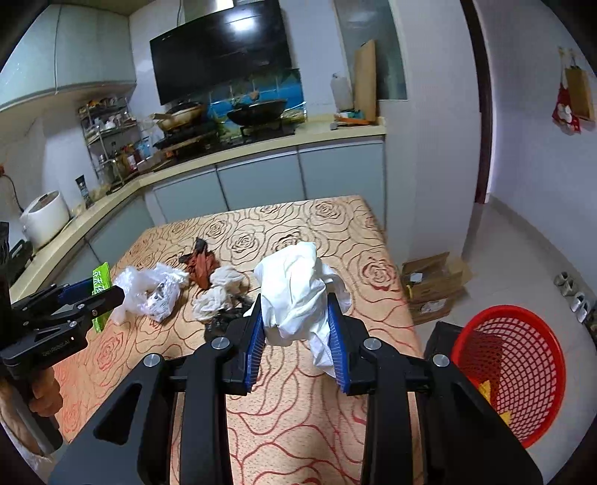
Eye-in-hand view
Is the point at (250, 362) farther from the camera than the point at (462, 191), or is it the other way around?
point at (462, 191)
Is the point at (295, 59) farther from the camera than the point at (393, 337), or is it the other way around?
point at (295, 59)
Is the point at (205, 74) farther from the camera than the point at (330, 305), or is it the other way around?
point at (205, 74)
